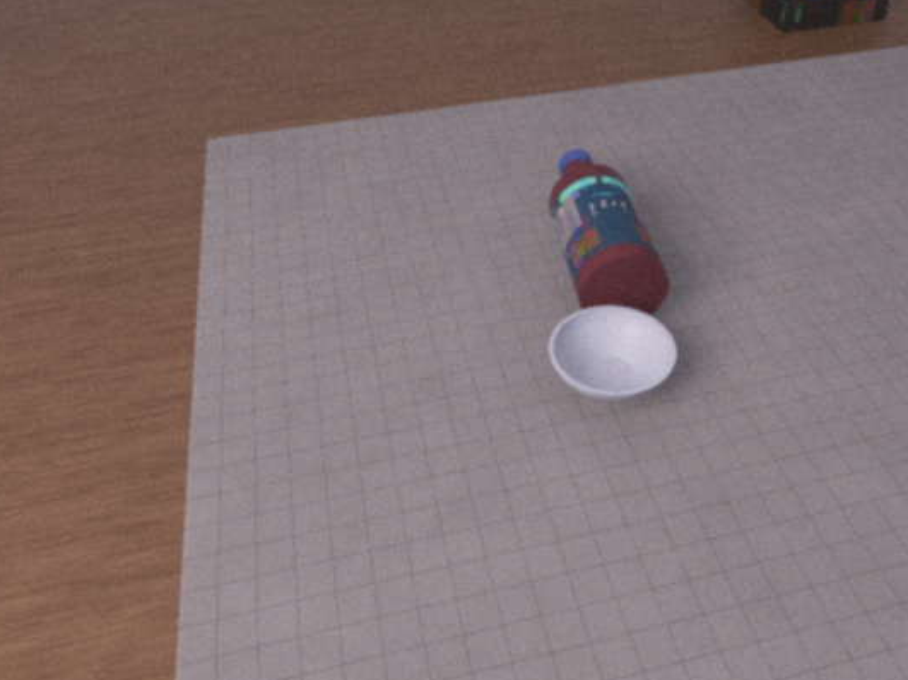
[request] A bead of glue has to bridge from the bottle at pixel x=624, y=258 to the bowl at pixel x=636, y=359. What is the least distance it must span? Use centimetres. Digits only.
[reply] 0.5
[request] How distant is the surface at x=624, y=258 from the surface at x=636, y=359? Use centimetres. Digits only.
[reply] 7.1
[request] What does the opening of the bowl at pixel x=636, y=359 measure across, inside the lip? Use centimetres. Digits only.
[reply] 8.0
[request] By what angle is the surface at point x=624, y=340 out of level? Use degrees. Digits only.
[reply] 39
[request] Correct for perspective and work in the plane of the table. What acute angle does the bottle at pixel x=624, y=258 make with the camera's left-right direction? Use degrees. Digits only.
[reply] 84
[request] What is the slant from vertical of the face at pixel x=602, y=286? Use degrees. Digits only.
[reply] 0
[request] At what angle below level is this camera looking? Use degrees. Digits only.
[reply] 44
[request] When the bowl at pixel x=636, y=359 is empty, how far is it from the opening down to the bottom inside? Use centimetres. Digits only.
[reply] 2.5
